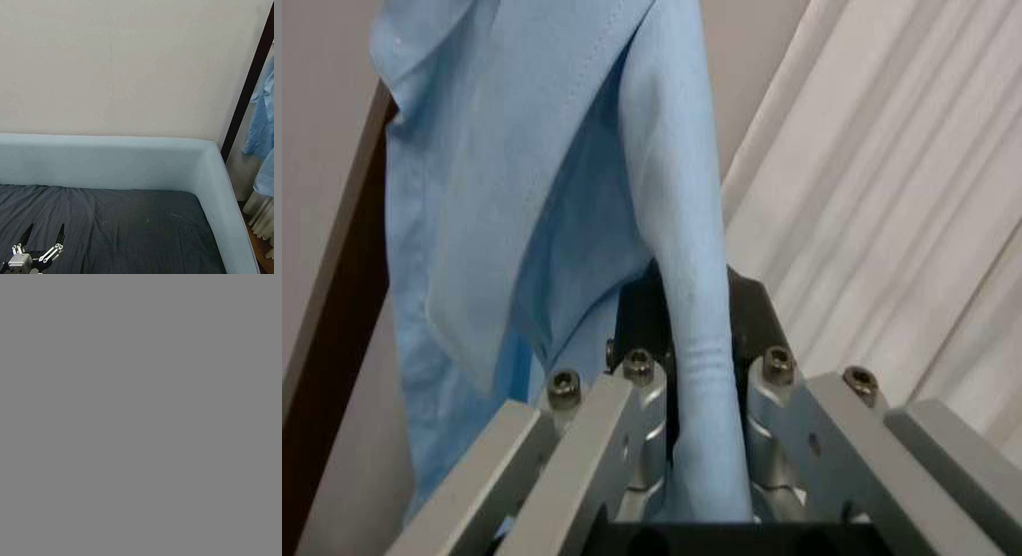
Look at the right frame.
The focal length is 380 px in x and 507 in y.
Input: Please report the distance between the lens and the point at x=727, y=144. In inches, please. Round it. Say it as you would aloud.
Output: twenty-three inches
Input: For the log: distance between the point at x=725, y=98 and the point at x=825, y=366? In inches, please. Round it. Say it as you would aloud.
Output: twelve inches
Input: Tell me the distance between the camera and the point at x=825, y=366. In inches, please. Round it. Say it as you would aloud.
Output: sixteen inches
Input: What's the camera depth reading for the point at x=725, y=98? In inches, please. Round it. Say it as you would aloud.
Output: twenty-two inches
